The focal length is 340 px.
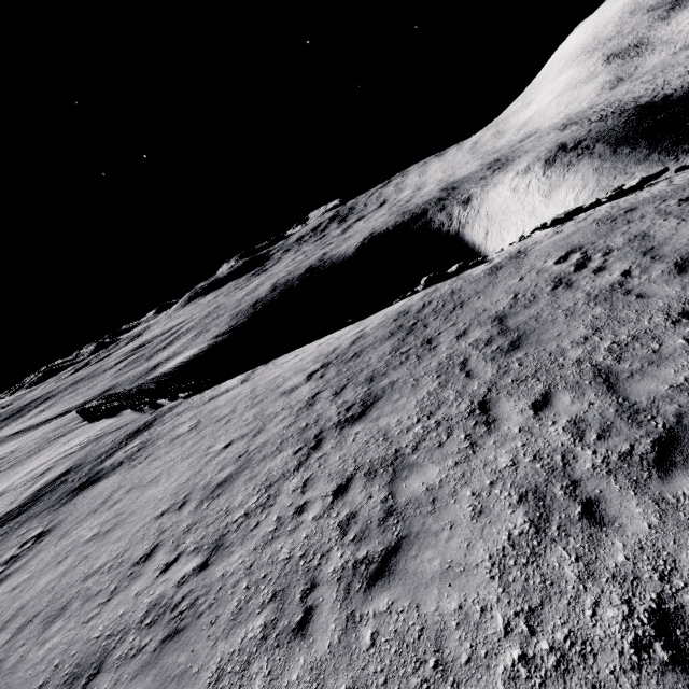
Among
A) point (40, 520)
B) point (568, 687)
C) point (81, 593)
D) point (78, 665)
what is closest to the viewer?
point (568, 687)

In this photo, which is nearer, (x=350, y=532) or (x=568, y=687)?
(x=568, y=687)

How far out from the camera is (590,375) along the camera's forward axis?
20.9 ft

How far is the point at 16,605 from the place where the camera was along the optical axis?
8836 millimetres

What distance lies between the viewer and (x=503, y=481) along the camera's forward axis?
5.30 metres

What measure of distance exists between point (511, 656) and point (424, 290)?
15.7m

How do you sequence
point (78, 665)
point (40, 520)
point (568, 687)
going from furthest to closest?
point (40, 520) > point (78, 665) > point (568, 687)

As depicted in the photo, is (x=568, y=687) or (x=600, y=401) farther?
(x=600, y=401)

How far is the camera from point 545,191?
65.2m

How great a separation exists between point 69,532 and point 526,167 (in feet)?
299

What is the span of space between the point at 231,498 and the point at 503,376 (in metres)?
7.00

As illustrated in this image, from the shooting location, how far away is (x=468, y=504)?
17.2 ft

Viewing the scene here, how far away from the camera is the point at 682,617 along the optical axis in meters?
3.20

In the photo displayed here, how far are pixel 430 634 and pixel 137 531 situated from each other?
850 cm

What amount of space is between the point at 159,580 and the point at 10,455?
119 feet

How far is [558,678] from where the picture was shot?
323 centimetres

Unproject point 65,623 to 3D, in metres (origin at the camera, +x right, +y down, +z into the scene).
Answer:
(-5.92, 5.92, 7.30)

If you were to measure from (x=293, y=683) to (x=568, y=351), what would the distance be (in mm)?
7333

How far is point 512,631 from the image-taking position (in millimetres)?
3686

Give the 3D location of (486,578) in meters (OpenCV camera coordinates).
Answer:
(1.75, 2.89, 4.25)

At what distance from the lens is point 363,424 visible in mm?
8508

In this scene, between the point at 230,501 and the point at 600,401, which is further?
the point at 230,501

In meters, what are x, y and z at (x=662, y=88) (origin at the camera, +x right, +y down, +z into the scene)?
(66.66, -53.58, 72.19)
